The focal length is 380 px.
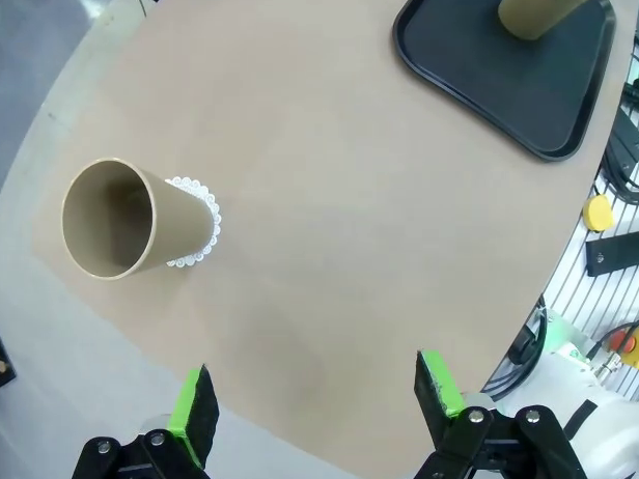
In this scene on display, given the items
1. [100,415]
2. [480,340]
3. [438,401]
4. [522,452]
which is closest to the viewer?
[522,452]

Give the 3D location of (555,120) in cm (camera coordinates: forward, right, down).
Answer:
(37.3, 28.2, -14.3)

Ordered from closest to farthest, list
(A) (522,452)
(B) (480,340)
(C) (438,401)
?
(A) (522,452), (C) (438,401), (B) (480,340)

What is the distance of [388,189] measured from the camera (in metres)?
0.383

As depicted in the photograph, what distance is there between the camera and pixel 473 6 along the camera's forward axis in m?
0.377

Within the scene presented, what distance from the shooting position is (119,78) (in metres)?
0.391

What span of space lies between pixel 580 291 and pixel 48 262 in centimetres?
79.1

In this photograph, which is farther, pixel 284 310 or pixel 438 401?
pixel 284 310

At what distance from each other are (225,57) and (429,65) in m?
0.231

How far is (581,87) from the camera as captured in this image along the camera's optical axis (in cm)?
37.2

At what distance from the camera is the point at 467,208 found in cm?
38.0

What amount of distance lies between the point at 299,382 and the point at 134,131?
0.341 m

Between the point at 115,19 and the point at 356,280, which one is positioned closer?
the point at 356,280

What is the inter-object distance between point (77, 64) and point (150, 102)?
1323mm

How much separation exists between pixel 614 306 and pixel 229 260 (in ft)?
2.080

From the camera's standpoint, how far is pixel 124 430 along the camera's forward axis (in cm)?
122.5

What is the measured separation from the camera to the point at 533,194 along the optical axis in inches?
14.85

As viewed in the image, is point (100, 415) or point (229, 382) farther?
point (100, 415)

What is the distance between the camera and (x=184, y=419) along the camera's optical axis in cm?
10.1

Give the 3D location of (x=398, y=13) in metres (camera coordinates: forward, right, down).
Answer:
(0.367, 0.090, -0.256)

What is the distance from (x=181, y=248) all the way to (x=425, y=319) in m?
0.255

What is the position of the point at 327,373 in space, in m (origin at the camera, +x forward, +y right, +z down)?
(0.385, 0.008, 0.144)

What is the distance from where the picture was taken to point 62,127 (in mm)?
1241
